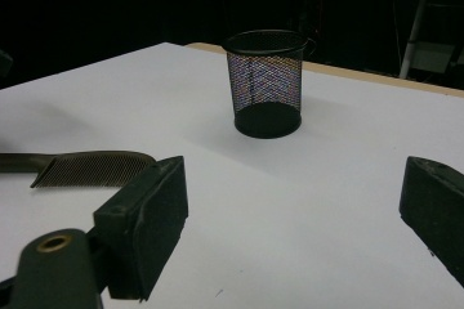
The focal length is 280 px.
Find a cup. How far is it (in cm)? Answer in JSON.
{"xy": [263, 93], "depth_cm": 28.9}
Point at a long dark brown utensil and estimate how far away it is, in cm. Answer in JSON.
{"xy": [90, 169], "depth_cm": 27.7}
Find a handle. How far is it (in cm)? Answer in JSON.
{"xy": [13, 162], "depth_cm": 27.7}
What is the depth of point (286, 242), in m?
0.21
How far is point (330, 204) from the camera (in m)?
0.24
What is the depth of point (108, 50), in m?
1.27
